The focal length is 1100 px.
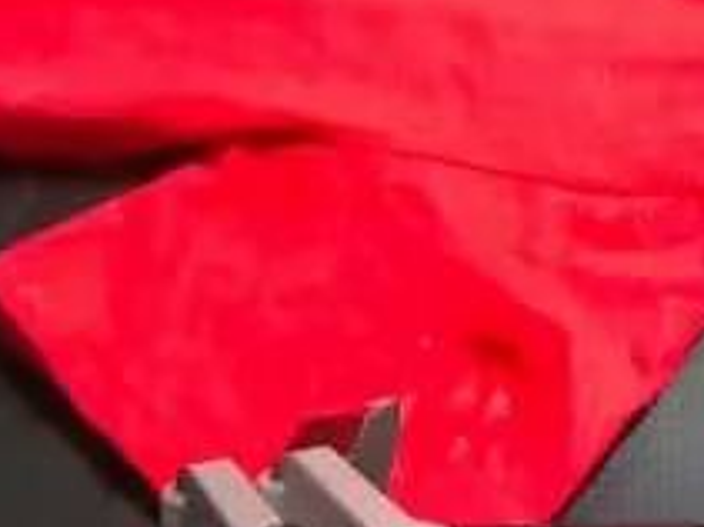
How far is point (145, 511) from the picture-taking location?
255 millimetres

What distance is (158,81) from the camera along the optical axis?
0.354 metres

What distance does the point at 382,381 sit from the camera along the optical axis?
0.266 m

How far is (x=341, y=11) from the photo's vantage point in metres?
0.379

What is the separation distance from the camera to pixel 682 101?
1.064 ft

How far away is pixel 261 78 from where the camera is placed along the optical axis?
0.352 meters

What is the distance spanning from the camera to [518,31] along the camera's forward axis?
0.359 meters

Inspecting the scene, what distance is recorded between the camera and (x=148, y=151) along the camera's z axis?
0.347 m

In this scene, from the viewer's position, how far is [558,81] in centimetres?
33.8
